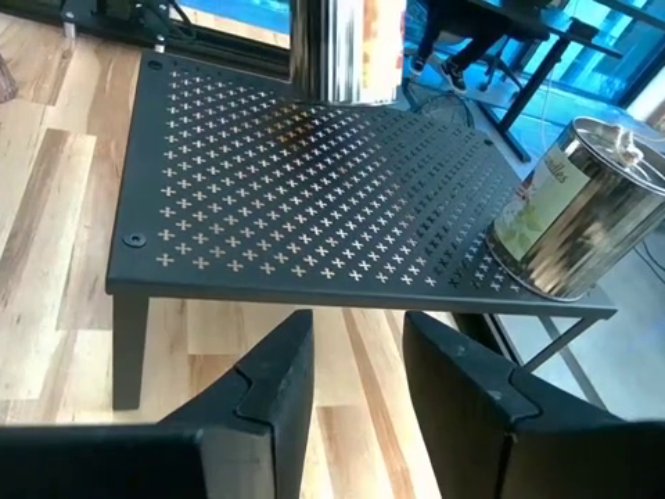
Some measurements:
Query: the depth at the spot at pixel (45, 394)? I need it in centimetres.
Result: 26.9 cm from the camera.
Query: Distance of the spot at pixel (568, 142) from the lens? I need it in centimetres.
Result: Roughly 25.1 cm from the viewpoint.
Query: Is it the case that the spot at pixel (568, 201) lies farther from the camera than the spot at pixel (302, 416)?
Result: yes
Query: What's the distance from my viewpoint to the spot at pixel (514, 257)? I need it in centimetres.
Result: Depth: 28.7 cm.
